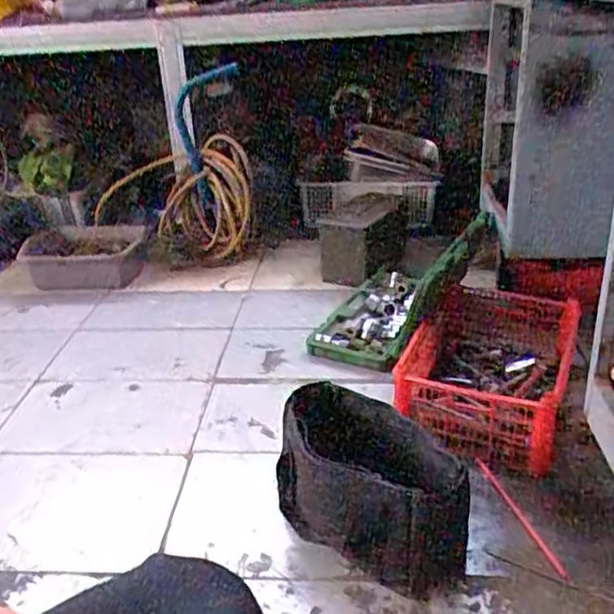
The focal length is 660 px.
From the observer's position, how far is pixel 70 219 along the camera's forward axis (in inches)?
73.62

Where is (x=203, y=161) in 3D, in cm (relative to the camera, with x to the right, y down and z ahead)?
(-28.1, -39.7, 178.8)

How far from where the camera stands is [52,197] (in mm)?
1913

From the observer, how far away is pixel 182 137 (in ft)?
5.920

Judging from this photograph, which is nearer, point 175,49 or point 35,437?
point 35,437

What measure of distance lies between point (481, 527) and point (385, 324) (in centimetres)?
56.5

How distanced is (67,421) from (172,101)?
93.3 centimetres

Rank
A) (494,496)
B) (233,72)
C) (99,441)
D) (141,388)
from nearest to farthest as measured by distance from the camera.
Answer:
(494,496), (99,441), (141,388), (233,72)

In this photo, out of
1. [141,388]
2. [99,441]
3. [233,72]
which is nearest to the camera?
[99,441]

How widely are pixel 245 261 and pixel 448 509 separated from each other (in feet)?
3.538

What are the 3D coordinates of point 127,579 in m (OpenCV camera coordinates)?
(-0.103, 0.156, 0.376)

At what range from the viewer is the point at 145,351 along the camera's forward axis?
4.894 feet

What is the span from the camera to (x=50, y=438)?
1242 millimetres

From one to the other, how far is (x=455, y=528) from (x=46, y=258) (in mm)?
1408

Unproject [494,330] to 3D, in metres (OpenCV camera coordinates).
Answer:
(0.414, 0.051, 1.444)

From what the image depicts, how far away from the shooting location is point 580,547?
3.285 ft

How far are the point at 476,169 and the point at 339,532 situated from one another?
2.626 feet

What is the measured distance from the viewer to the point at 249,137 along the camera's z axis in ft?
5.820

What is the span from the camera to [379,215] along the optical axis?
183.5 cm

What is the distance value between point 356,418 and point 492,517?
285 mm

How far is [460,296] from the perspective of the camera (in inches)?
60.05

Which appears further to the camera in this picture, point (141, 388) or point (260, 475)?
point (141, 388)

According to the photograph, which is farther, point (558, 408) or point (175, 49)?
point (175, 49)
